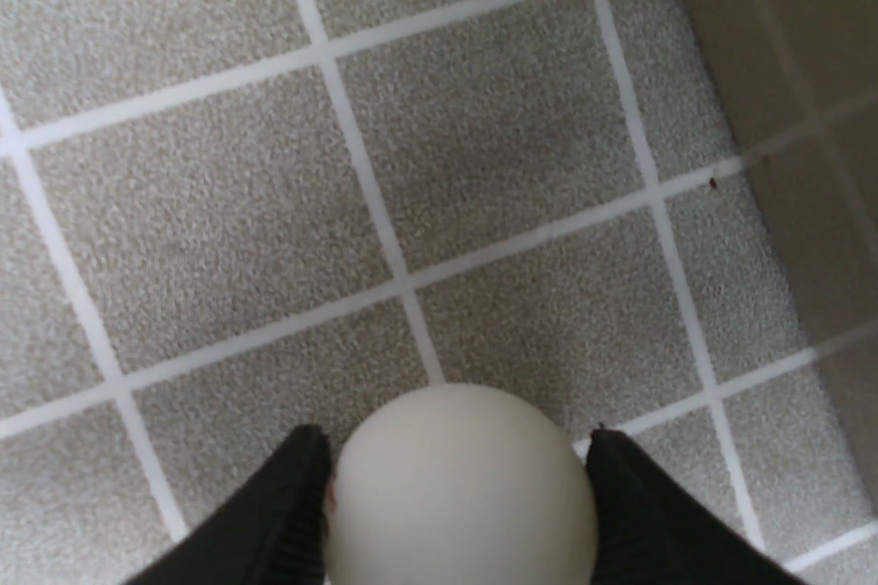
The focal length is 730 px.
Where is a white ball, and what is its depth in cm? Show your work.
Location: (462, 498)
Endpoints: (332, 484), (589, 484)
Apparent size = 589 - 332 = 257 px
True size ≈ 3.5 cm
Depth = focal length · true size / apparent size = 730 · 3.5 / 257 = 9.9 cm
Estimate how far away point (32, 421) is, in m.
0.112
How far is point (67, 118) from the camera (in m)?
0.109
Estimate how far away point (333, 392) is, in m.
0.121
